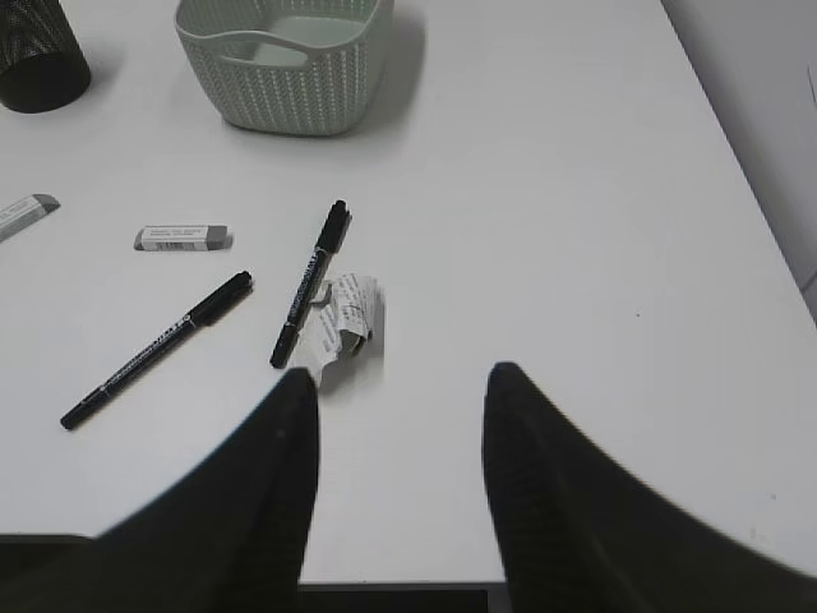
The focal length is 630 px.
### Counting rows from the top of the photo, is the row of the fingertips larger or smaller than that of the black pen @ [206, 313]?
Larger.

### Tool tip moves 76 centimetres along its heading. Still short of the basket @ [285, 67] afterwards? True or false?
False.

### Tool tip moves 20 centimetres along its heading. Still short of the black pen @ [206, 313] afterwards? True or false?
True.

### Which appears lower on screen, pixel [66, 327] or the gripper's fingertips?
The gripper's fingertips.

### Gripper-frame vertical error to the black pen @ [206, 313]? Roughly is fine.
0.11 metres down.

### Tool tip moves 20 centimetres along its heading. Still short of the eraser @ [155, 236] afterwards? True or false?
True.

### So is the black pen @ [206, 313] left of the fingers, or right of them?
Left.

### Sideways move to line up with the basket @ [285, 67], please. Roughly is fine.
0.08 metres to the left.

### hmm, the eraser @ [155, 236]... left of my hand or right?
Left.

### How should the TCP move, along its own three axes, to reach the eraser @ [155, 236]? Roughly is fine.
0.17 metres to the left, 0.08 metres down, 0.31 metres forward.

